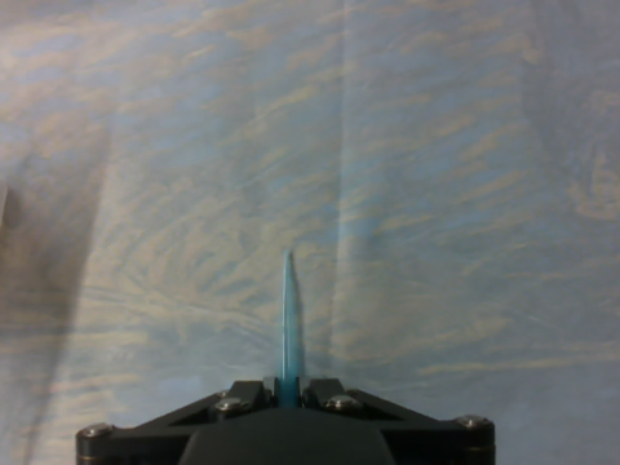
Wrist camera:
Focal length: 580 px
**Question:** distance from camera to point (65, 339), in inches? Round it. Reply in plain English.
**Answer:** The camera is 10 inches from point (65, 339).

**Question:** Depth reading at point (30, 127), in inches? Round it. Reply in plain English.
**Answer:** It's roughly 11 inches from the lens.

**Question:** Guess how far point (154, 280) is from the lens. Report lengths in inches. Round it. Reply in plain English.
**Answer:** Roughly 10 inches from the viewpoint.

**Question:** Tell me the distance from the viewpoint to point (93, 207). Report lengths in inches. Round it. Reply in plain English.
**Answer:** Estimated at 11 inches.

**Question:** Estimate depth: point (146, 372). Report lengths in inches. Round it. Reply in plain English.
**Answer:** 10 inches, roughly.

